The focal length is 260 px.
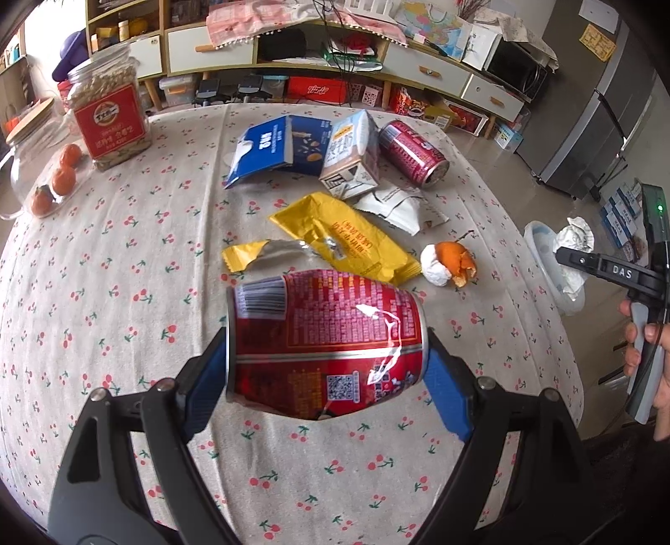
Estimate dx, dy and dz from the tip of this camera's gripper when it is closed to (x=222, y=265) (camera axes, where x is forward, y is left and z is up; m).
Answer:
(0.062, 0.080, 0.033)

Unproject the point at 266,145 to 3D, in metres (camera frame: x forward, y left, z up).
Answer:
(0.220, 0.054, 0.111)

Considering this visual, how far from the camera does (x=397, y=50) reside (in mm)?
789

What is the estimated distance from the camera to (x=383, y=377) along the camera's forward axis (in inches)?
3.46

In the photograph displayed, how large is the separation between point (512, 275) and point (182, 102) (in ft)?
4.269

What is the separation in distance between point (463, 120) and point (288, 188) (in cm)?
144.8

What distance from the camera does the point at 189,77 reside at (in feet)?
2.532

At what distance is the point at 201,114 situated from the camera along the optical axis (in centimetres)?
29.8

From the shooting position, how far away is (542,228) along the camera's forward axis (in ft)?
1.163

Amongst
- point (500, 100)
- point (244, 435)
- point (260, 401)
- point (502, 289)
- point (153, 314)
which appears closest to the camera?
point (260, 401)

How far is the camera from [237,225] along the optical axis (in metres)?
0.216

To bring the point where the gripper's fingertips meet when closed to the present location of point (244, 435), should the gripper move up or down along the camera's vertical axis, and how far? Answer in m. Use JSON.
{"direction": "down", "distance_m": 0.075}

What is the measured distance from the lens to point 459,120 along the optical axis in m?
1.161

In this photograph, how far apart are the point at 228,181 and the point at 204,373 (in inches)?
7.57

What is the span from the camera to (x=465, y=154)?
3.414ft

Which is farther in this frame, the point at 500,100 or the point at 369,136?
the point at 500,100

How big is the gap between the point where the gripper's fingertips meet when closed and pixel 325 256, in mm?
75

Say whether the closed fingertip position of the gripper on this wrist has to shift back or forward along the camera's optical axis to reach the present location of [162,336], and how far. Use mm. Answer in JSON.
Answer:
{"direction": "forward", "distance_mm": 22}

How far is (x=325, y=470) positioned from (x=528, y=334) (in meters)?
0.240

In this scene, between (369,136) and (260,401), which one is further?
(369,136)

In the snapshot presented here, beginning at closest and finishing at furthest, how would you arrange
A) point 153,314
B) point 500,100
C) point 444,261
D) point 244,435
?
1. point 244,435
2. point 153,314
3. point 444,261
4. point 500,100

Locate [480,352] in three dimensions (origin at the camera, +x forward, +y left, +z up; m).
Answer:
(0.189, -0.139, -0.079)

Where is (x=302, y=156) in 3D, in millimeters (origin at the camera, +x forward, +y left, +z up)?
(247, 22, 109)

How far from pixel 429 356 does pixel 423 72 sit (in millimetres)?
1284

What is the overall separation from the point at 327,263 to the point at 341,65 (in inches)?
39.91

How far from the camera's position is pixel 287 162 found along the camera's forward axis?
210 mm

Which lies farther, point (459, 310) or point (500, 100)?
point (500, 100)
